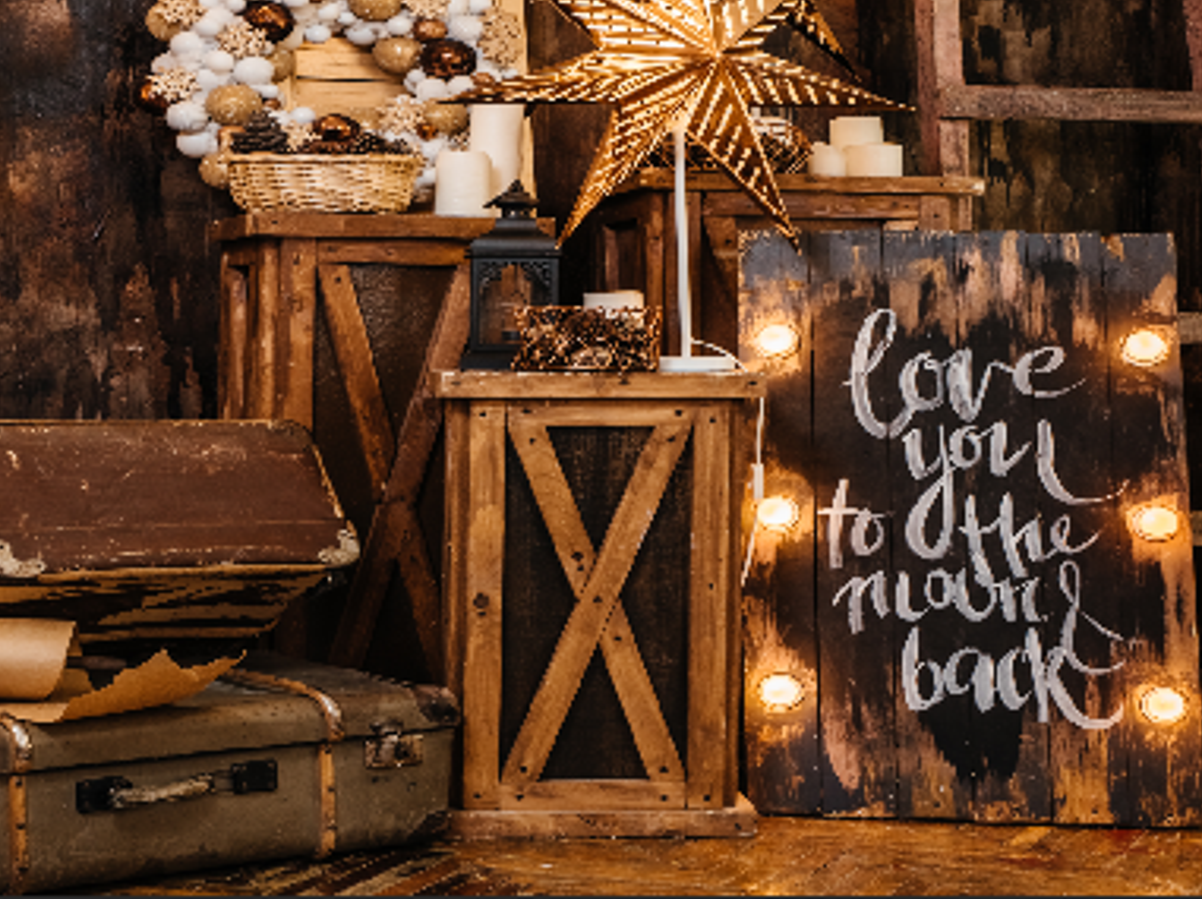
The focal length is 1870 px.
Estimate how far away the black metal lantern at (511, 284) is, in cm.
359.4
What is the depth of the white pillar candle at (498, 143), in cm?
408.6
